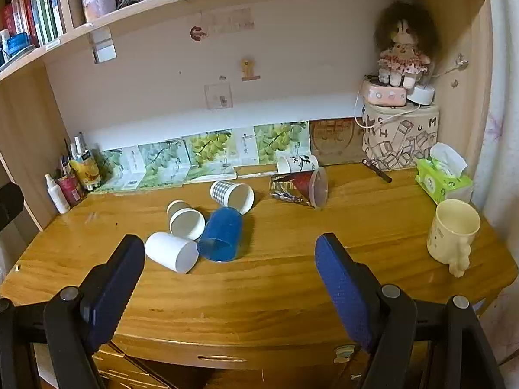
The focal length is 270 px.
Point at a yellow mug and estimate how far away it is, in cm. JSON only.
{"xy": [456, 224], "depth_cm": 34.1}
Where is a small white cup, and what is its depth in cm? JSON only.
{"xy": [235, 195], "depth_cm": 55.7}
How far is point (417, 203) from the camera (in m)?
0.473
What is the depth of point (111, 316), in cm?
7.5
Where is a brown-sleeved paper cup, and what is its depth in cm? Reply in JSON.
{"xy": [307, 187], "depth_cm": 50.8}
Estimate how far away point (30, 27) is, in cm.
48.0
